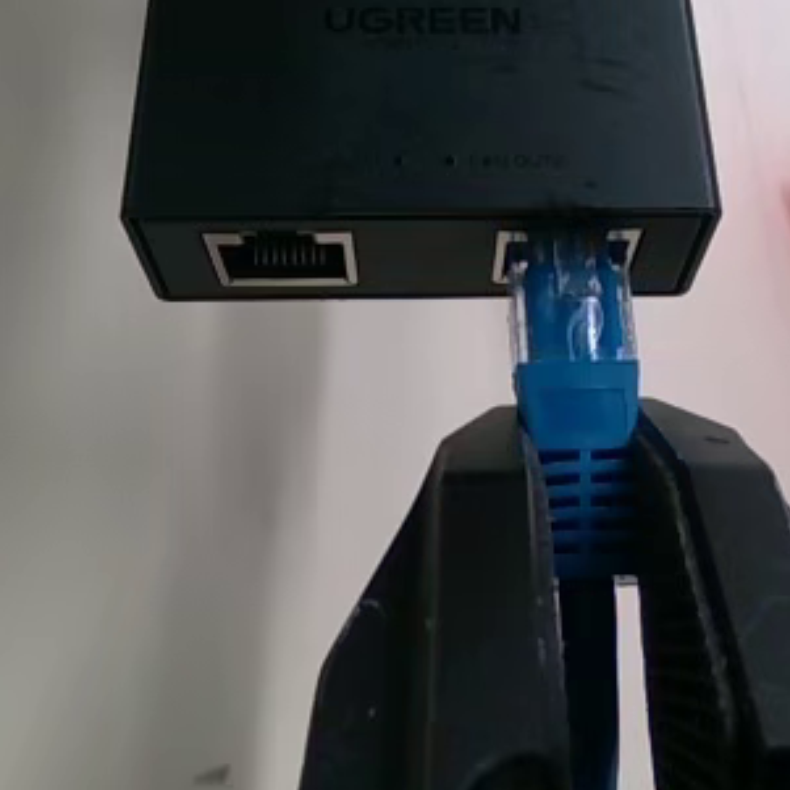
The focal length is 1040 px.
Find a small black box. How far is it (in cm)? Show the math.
Pixel: (413, 61)
Endpoints: (140, 80), (699, 80)
Apparent span = 699 − 140 = 559 px
True span ≈ 5.9 cm
Depth = focal length × true span ÷ apparent span = 1040 × 5.9 ÷ 559 = 11.0 cm
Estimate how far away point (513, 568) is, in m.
0.069
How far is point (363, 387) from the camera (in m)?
0.221
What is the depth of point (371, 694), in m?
0.065
